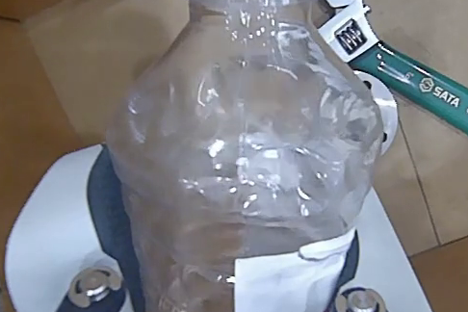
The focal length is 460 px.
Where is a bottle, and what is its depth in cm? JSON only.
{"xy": [245, 145], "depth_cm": 8.6}
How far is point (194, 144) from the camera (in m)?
0.087
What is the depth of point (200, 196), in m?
0.088
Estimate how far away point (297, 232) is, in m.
0.092
